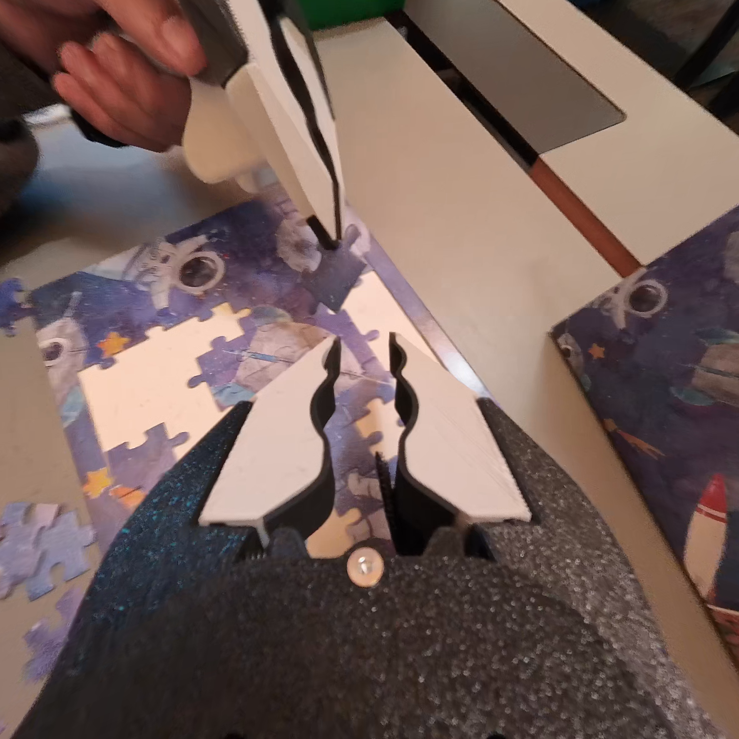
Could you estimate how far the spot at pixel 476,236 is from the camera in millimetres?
216mm

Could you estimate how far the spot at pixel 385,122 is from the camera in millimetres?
252mm

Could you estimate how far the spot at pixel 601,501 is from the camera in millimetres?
161mm

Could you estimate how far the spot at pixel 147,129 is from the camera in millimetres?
159mm

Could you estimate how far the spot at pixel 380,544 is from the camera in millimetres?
153mm

